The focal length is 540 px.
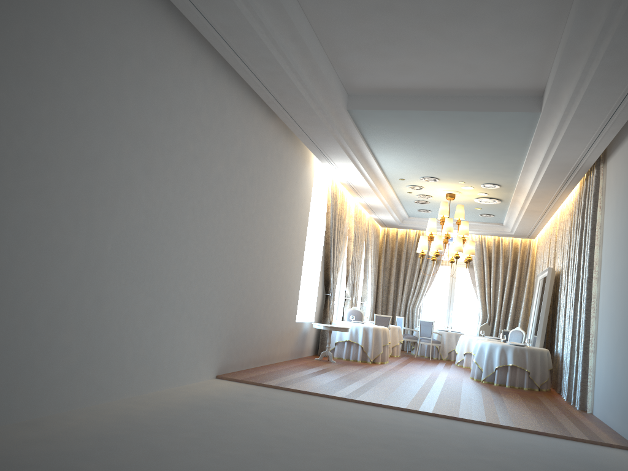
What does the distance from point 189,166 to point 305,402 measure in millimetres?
3244

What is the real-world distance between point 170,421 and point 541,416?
5422 mm

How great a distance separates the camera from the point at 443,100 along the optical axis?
8.31 meters

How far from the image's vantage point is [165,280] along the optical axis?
20.7 ft

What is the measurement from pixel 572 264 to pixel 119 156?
8880mm

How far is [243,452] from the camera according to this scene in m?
4.32

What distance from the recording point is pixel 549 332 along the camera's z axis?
13191mm

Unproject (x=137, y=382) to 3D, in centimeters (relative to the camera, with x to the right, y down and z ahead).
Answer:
(-193, 160, 592)

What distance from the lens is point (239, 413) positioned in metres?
5.72

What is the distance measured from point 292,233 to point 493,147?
13.1 ft

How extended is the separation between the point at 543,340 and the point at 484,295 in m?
5.53

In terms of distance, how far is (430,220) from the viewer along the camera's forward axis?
43.4ft

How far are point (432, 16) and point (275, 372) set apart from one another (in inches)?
228

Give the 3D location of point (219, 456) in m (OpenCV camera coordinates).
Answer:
(-0.72, 1.68, 4.13)

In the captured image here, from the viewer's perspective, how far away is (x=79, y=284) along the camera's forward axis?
4923mm

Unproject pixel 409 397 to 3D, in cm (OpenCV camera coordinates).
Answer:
(140, 237, 796)

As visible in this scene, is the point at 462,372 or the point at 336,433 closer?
the point at 336,433

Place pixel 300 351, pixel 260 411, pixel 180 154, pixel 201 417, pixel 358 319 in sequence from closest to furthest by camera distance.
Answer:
pixel 201 417
pixel 260 411
pixel 180 154
pixel 300 351
pixel 358 319

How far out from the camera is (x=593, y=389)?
341 inches

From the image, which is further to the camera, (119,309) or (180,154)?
(180,154)

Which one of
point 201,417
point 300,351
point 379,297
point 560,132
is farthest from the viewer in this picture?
point 379,297

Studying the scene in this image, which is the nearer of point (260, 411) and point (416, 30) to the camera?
point (260, 411)

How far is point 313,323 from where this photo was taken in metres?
11.8
